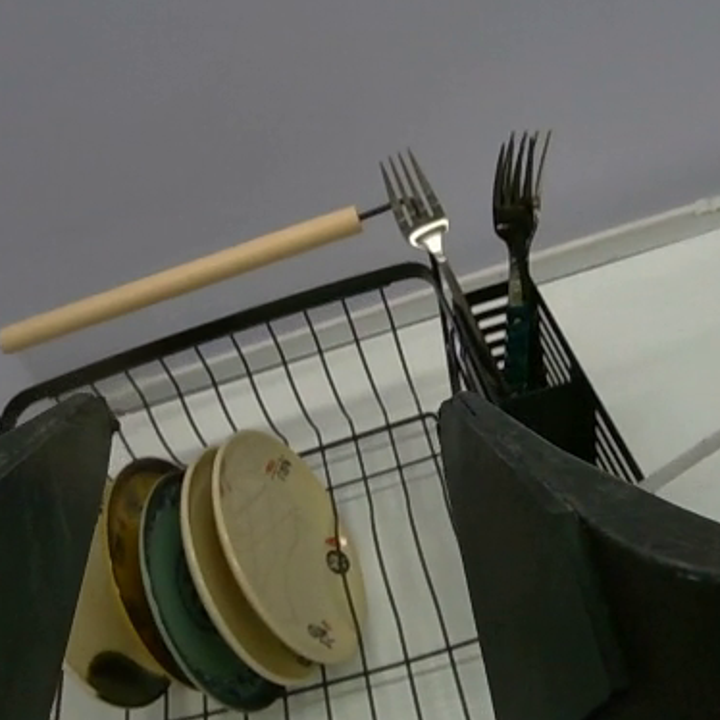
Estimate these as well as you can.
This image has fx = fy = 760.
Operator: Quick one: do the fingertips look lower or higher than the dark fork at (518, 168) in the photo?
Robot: lower
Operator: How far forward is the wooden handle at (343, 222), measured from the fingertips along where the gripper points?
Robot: approximately 25.7 centimeters
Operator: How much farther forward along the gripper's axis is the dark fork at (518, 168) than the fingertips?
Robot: approximately 23.7 centimeters
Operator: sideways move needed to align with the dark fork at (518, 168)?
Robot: right by 12.5 centimeters
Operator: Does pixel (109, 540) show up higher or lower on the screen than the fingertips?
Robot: lower
